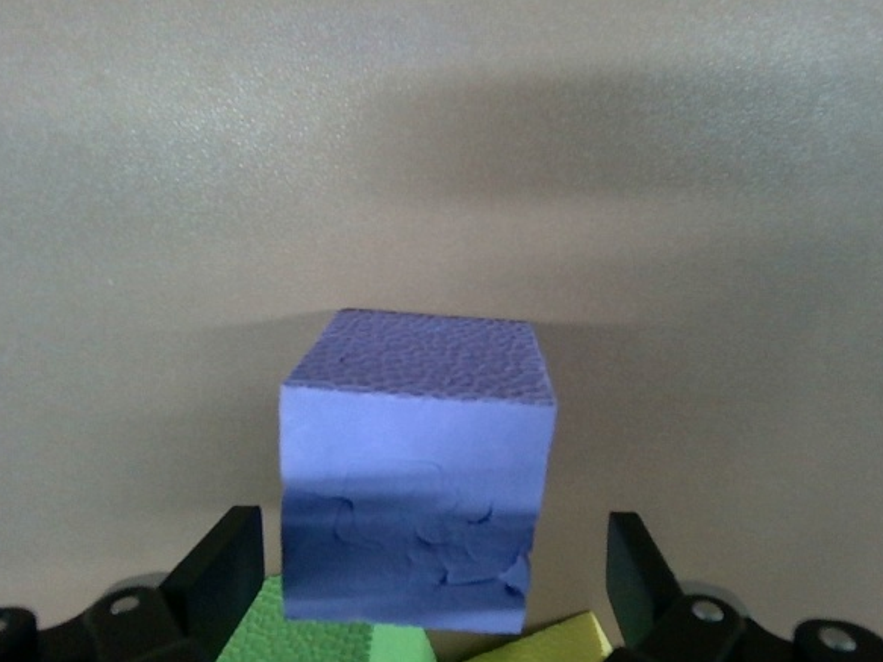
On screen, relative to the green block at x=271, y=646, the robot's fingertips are higher.
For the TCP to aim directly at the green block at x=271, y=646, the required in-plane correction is 52 mm to the left and 41 mm down.
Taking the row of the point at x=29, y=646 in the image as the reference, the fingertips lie above it.
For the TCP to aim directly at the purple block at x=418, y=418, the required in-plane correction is 1 mm to the left and 44 mm up.
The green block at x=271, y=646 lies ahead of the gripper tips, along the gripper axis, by 14 mm.
